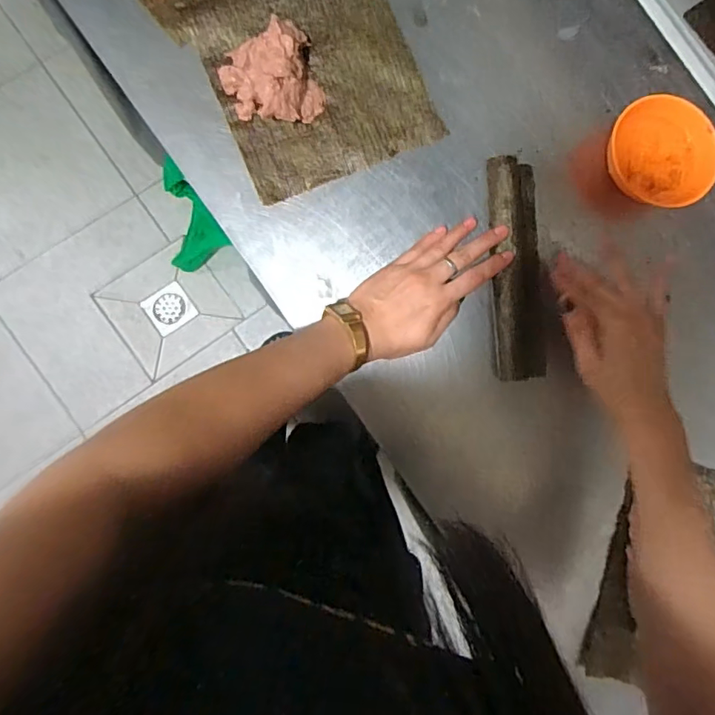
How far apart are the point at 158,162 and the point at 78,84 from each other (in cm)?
26.7

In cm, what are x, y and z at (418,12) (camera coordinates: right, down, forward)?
(5.8, -33.6, 44.8)

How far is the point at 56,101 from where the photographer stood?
47.67 inches

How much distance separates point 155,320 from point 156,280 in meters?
0.09

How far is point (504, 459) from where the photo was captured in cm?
48.4

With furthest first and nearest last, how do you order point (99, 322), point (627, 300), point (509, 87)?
point (99, 322)
point (509, 87)
point (627, 300)

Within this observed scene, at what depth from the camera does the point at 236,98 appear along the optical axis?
44.5 centimetres

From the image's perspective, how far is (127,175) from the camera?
123.9 centimetres

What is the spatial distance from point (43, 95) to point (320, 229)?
1140mm

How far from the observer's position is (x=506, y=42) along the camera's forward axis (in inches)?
17.92

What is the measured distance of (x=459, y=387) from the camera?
48.1cm

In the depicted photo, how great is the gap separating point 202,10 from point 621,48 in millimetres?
414

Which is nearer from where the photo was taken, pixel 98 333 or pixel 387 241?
pixel 387 241

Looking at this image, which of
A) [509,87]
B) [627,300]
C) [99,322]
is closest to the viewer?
[627,300]

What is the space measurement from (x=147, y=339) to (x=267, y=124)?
0.93m

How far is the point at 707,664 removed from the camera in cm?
34.2

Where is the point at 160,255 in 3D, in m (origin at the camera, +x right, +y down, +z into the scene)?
(-0.463, -0.253, 1.253)

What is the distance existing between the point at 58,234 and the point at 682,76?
129.4cm

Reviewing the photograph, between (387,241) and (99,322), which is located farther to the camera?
(99,322)

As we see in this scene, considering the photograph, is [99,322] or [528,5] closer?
[528,5]

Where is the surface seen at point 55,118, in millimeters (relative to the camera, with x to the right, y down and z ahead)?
(-715, -575, 1218)

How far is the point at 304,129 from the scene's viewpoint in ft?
1.49

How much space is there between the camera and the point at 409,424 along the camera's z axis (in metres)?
0.48
